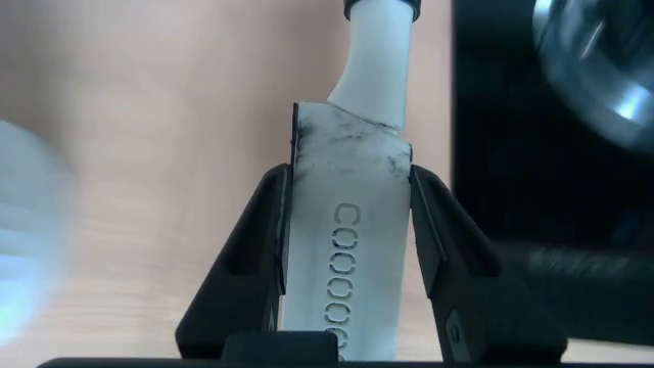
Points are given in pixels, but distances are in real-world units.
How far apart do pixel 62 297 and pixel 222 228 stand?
126mm

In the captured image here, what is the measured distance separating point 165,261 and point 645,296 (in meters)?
0.38

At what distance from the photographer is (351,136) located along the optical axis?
4.86 inches

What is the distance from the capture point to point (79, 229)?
0.26 meters

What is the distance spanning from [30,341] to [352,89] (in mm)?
286

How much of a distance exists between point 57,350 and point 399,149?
27.9 centimetres

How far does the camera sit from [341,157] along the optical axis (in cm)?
12.2

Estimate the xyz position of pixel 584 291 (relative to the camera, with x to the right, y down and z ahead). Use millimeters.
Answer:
(204, 87, 258)

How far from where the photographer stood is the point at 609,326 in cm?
25.5

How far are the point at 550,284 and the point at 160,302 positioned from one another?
297 mm

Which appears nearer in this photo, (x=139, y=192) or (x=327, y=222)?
(x=327, y=222)

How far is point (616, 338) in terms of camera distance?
25.4 cm

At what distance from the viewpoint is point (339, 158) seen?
0.12 meters

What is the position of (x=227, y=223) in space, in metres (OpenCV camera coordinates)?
(-0.075, 0.032, 0.255)

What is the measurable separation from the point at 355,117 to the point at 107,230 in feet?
0.76

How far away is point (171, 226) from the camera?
0.26 meters

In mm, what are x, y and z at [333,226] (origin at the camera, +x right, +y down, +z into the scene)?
(3, 16, 121)

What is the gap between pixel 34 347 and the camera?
0.23 m

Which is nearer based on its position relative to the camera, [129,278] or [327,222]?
[327,222]

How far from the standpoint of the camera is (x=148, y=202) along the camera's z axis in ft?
0.85
